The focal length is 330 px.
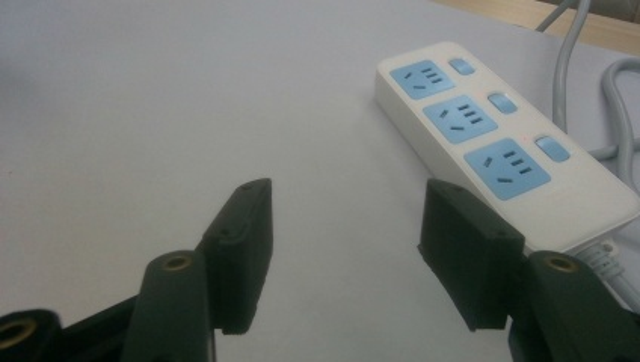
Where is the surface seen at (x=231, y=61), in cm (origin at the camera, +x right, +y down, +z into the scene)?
(-8.0, -10.9, 29.7)

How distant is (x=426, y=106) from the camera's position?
0.210 metres

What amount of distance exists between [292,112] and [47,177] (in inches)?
7.17

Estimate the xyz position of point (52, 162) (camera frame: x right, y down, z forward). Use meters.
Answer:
(-0.198, -0.014, 0.241)

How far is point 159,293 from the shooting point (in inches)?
2.34

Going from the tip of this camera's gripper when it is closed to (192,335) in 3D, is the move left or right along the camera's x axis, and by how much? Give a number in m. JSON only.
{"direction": "left", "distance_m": 0.029}

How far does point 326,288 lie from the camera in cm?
17.7

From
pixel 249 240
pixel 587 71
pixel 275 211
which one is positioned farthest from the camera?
pixel 587 71

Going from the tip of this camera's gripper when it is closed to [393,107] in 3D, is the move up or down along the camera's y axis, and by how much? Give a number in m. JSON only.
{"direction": "up", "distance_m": 0.058}

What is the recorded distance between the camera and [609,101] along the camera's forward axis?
237mm

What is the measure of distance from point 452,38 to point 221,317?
31.2cm

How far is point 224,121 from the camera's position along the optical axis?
254mm

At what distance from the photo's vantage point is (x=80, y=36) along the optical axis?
1.108 ft

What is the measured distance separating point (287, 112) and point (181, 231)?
117 mm

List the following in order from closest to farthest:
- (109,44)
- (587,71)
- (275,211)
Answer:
(275,211), (587,71), (109,44)

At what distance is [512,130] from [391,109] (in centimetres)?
7.8

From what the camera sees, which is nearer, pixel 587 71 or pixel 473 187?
pixel 473 187

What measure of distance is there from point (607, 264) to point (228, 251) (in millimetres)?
181

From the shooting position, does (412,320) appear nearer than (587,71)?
Yes

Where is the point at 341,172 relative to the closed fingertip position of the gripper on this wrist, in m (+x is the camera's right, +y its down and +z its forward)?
(0.006, -0.012, 0.108)

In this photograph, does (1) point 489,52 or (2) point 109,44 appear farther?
(2) point 109,44

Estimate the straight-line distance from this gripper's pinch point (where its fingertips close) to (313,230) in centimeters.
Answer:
8.9

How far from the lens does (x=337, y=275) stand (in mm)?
181

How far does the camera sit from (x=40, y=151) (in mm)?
248

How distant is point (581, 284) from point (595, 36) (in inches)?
15.16

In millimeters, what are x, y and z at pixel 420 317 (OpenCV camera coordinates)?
(51, 70, 167)

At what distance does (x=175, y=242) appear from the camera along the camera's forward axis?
0.651ft
